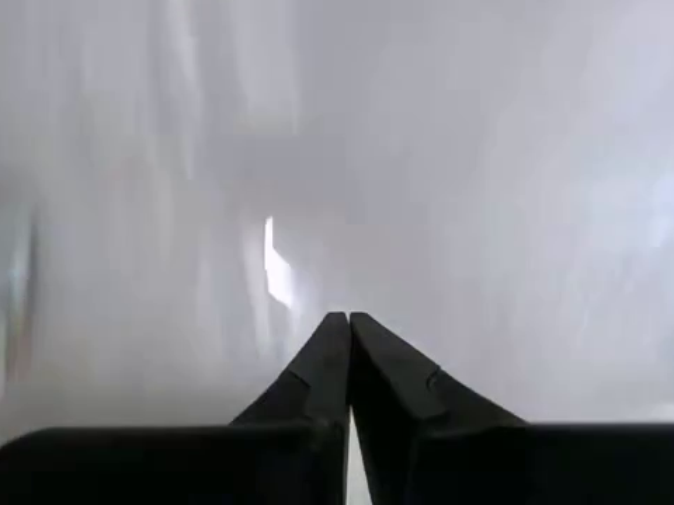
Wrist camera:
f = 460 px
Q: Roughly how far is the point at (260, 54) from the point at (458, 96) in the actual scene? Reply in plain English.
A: ~10.7 cm
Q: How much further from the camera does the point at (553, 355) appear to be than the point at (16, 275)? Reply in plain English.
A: The gap is 5.5 cm.
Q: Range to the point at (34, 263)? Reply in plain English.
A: It's about 23.3 cm away.
